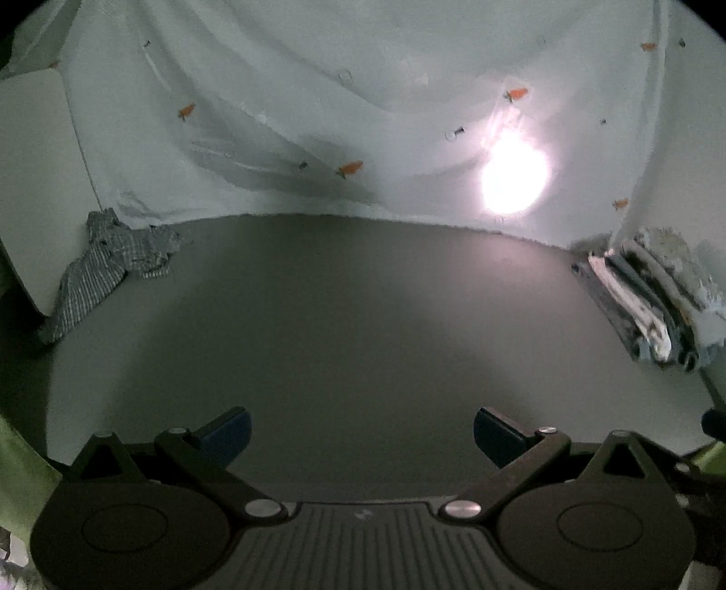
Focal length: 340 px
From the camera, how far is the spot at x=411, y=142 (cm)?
80.6 centimeters
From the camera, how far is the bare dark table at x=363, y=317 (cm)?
59.9 centimeters
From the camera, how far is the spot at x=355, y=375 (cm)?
50.3 centimeters
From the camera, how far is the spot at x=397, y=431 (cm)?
43.5 centimeters
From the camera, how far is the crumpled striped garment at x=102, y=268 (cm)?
62.2 centimeters
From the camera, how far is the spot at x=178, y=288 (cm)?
63.0 centimeters
